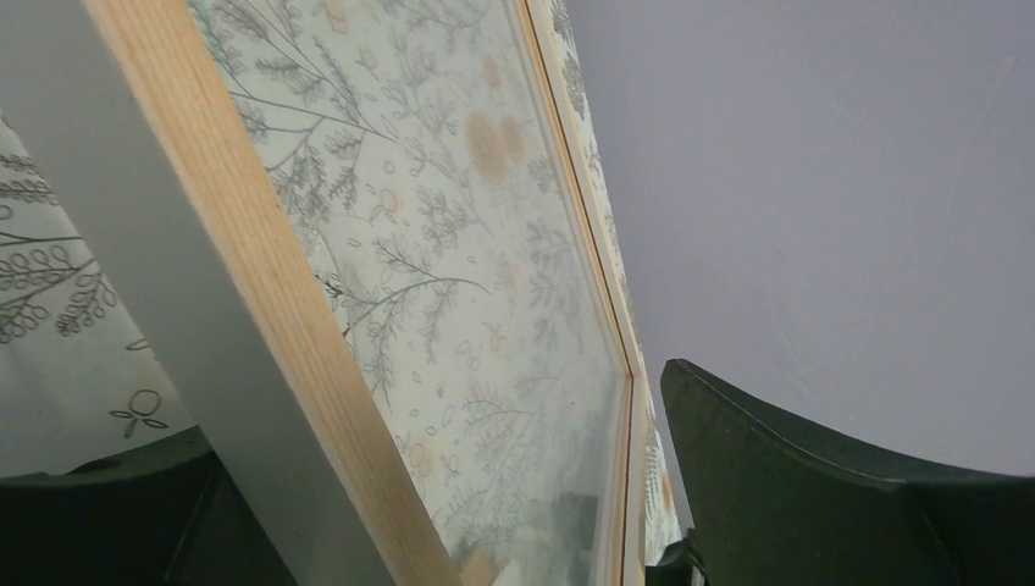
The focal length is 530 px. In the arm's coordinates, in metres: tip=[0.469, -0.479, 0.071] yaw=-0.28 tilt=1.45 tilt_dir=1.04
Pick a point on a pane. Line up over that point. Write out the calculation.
Pane: at (386, 90)
Going straight down, the gripper lands at: (366, 385)
Offset right in the picture ≈ -0.013 m (as if seen from straight overhead; perspective puts the point's pixel right of the landing spot)
Offset up in the picture ≈ 0.115 m
Picture right, in the arm's axes = (cos(yaw), sin(yaw)) = (cos(-0.28), sin(-0.28)) = (0.961, -0.276)
Picture up, in the arm's axes = (-sin(yaw), cos(yaw)) = (0.276, 0.961)
Move = offset right × picture right + offset up × picture up = -0.013 × (0.961, -0.276) + 0.115 × (0.276, 0.961) = (0.019, 0.114) m
New position = tip + move = (0.469, -0.479) + (0.019, 0.114) = (0.488, -0.365) m
Distance to move = √(0.019² + 0.114²) = 0.116 m
Lined up before the move (within 0.02 m)? 0.116 ≥ 0.02, so no
